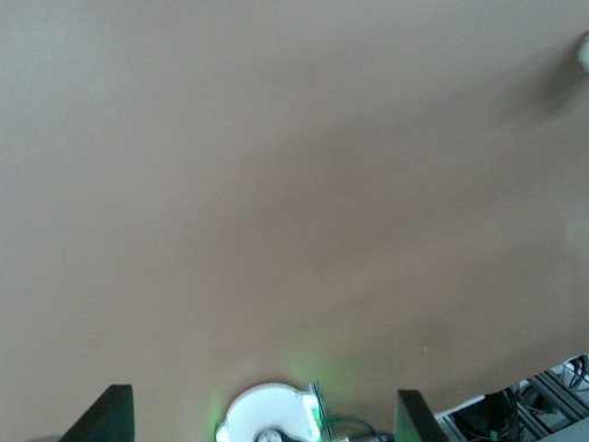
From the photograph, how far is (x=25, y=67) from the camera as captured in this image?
51.8 centimetres

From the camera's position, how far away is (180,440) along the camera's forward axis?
75.6cm

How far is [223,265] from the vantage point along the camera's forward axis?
663 mm

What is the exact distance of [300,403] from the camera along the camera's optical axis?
2.519ft

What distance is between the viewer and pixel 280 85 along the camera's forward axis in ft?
1.95

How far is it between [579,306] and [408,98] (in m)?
0.59

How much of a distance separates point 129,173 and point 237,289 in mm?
233

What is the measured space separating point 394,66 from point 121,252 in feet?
1.50

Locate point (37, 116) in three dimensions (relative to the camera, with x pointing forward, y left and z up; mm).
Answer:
(537, 308, 125)

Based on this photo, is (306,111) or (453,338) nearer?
(306,111)

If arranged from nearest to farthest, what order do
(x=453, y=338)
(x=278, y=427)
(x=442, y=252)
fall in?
(x=278, y=427)
(x=442, y=252)
(x=453, y=338)

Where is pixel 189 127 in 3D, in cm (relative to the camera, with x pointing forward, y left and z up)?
(58.5, 13.7, 12.1)

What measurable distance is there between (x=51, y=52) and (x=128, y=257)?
271 millimetres

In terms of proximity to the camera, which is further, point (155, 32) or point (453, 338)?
point (453, 338)

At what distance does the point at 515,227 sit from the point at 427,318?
222 mm

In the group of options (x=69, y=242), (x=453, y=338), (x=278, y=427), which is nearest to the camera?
(x=69, y=242)

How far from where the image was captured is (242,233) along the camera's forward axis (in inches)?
25.73

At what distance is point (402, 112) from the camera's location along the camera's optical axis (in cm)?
65.0

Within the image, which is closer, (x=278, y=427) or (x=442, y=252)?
(x=278, y=427)

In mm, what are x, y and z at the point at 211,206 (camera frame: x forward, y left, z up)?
(628, 117, 20)

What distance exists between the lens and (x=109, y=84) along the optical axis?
0.55 metres

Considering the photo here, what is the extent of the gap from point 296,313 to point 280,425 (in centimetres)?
18.0

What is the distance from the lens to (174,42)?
547 mm
